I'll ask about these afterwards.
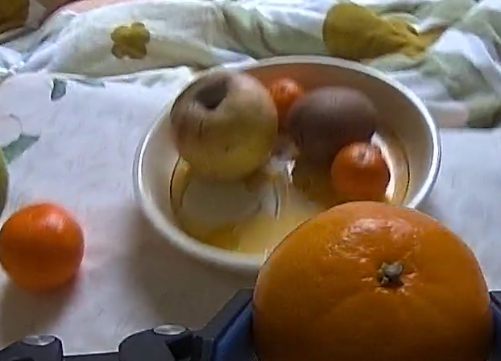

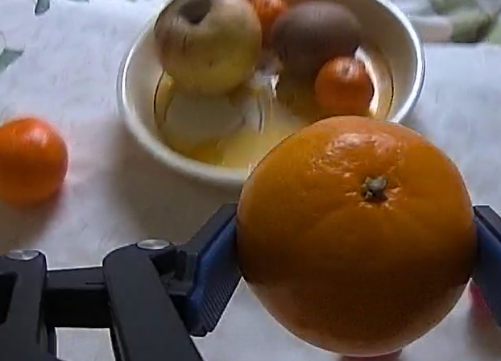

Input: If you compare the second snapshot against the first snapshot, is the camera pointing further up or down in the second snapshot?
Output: down
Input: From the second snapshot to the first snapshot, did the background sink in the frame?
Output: yes
